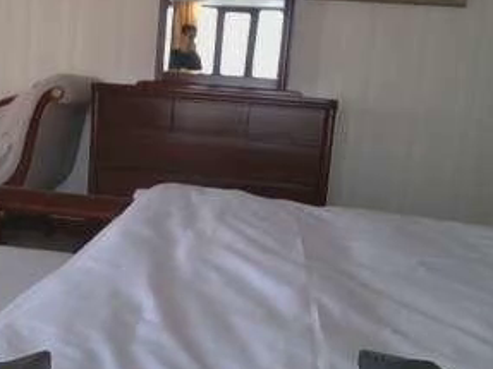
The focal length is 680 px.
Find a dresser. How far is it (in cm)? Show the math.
Pixel: (260, 141)
Opposite edges: (91, 137), (331, 145)
Apparent span = √((331 - 91)² + (145 - 137)²) = 240 px
Physical span ≈ 115.3 cm
Depth = focal length × physical span / apparent span = 680 × 115.3 / 240 = 326.7 cm
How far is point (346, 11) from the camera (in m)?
3.507
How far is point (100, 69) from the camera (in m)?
3.743
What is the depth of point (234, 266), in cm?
105.3
